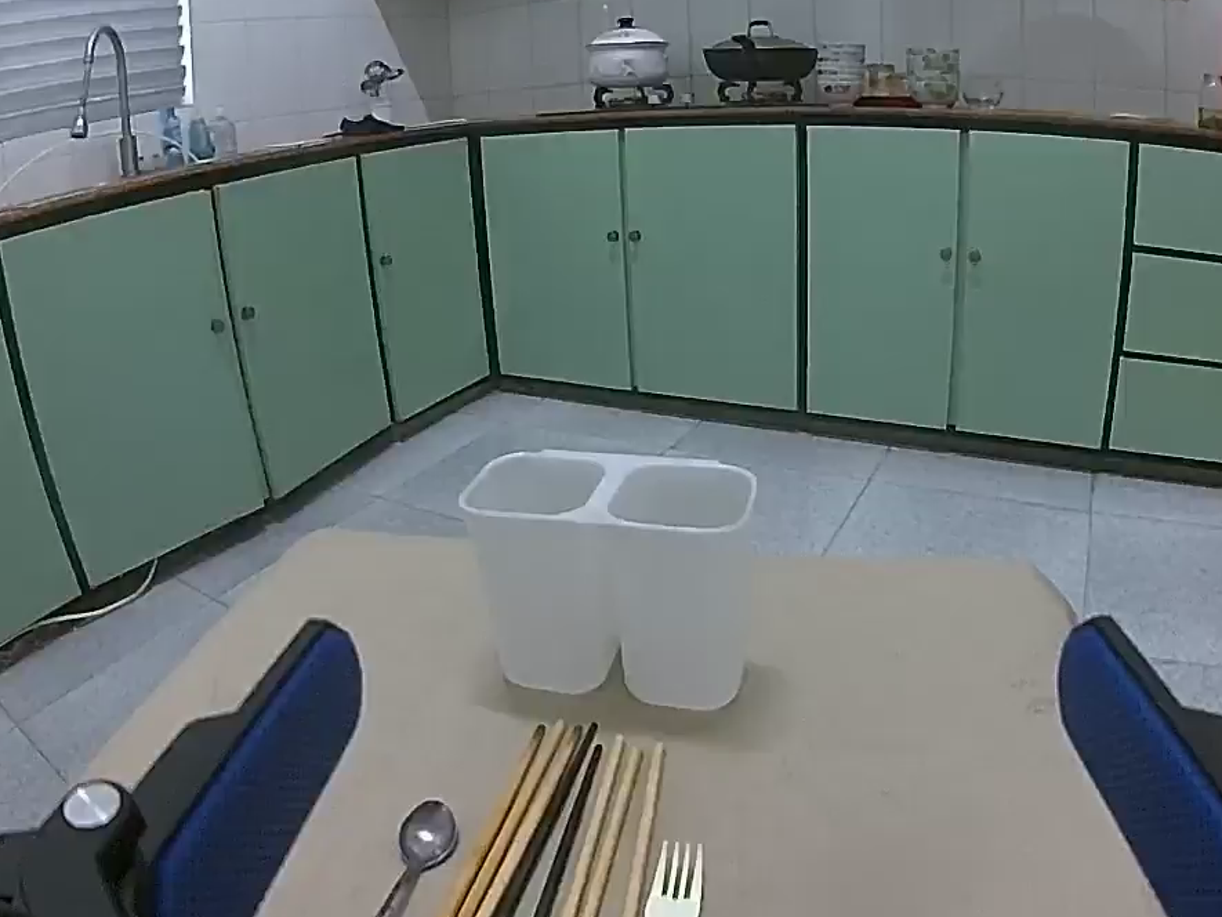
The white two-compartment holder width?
It's about 145 mm across.
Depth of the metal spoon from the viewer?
Somewhere near 353 mm.
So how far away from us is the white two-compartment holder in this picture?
The camera is 422 mm from the white two-compartment holder.
